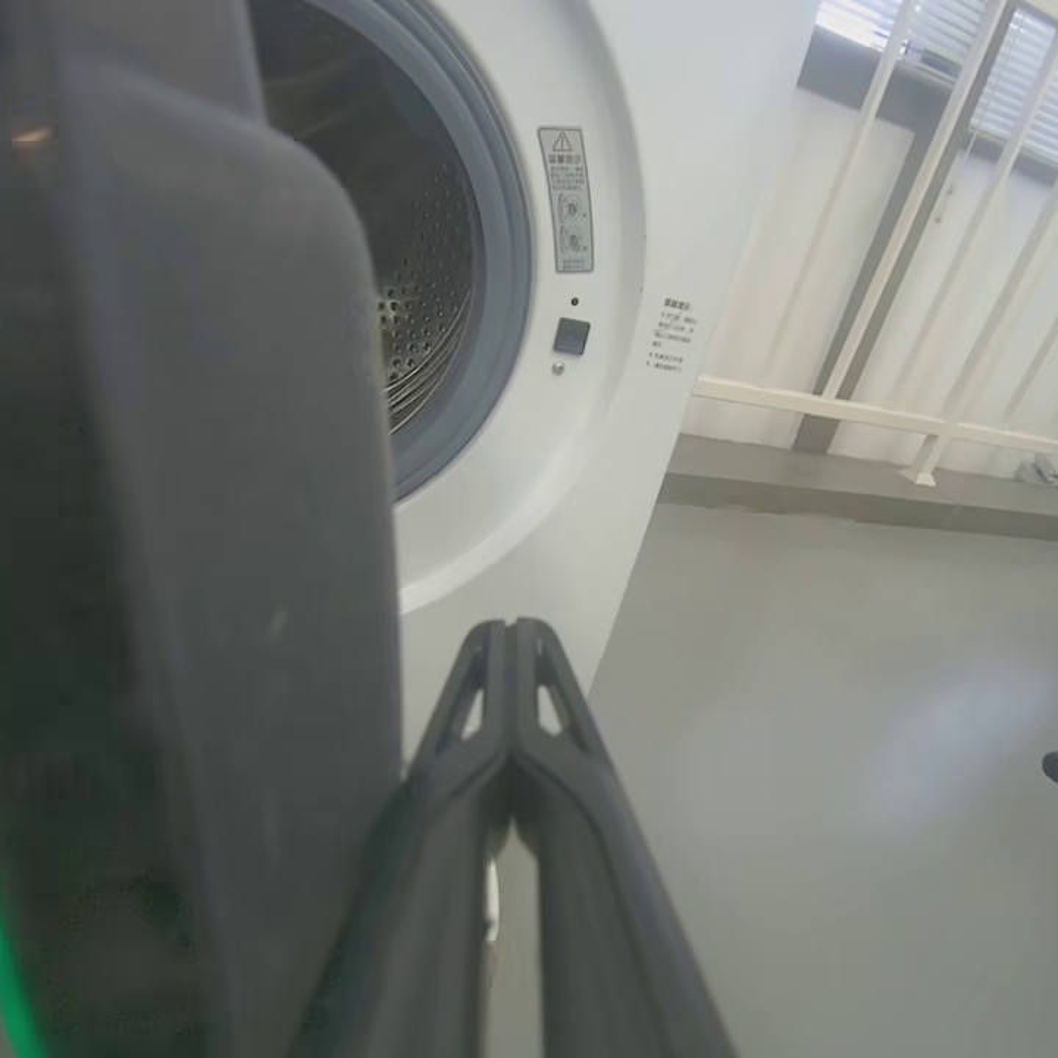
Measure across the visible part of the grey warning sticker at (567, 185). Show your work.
Physical size ~ 8.2 cm
Edges: (560, 127), (578, 273)
Size in the image = sqrt((578 - 560)**2 + (273 - 127)**2) = 147 px
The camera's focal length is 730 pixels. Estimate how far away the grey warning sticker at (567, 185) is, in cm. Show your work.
Depth = focal length * physical size / size in the image = 730 * 8.2 / 147 = 40.7 cm
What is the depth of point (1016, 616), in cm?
128.9
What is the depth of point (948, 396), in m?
1.564
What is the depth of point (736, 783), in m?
0.784
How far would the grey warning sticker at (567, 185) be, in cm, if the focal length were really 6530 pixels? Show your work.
Depth = focal length * physical size / size in the image = 6530 * 8.2 / 147 = 364.3 cm
